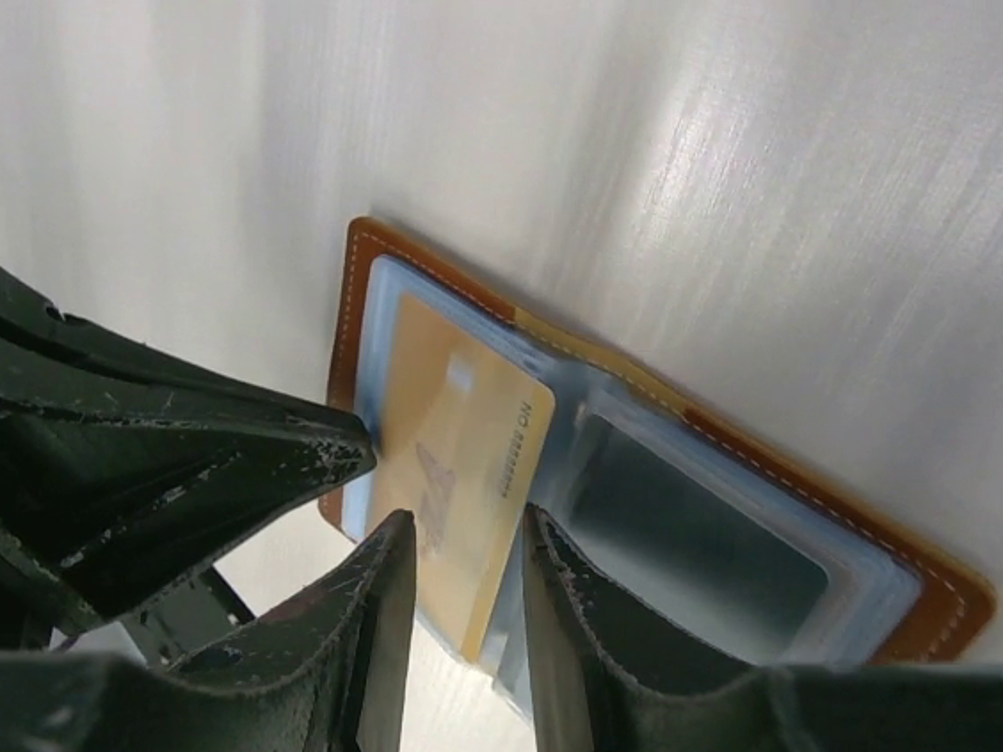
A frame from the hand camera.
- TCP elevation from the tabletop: 0.03 m
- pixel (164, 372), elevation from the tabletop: 0.05 m
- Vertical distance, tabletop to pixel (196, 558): 0.06 m
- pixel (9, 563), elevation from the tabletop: 0.10 m
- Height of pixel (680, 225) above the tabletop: 0.00 m
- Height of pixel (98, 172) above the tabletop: 0.00 m
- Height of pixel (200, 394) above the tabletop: 0.05 m
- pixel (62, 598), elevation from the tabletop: 0.09 m
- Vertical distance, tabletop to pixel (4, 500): 0.09 m
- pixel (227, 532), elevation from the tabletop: 0.05 m
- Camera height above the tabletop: 0.12 m
